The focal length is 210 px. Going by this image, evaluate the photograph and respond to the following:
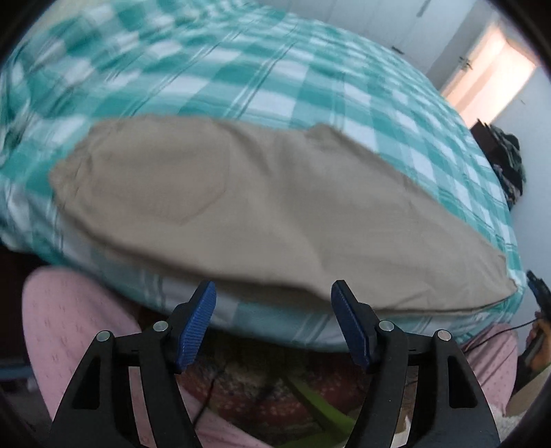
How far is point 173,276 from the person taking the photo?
6.87 inches

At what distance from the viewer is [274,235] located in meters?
0.200

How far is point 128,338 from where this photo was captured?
63 millimetres

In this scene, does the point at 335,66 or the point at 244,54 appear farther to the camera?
the point at 335,66

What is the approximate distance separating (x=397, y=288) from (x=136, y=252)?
10.52 inches

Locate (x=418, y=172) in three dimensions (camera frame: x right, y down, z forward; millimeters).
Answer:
(303, -115, 357)

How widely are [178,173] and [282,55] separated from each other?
1.646 feet

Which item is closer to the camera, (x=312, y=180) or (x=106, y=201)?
(x=106, y=201)

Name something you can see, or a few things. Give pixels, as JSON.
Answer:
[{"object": "lit doorway", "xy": [496, 79]}]

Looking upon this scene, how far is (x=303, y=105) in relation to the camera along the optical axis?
0.357m

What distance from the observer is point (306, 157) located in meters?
0.281

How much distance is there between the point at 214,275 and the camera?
172 mm

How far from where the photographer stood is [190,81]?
323 mm

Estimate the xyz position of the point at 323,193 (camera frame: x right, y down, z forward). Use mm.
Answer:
(63, -43, 257)

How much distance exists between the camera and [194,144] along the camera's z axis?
0.768 ft

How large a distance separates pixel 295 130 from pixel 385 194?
16.8 cm

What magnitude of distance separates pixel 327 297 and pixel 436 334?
0.422 feet

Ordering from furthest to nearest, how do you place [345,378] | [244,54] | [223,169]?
[345,378] → [244,54] → [223,169]
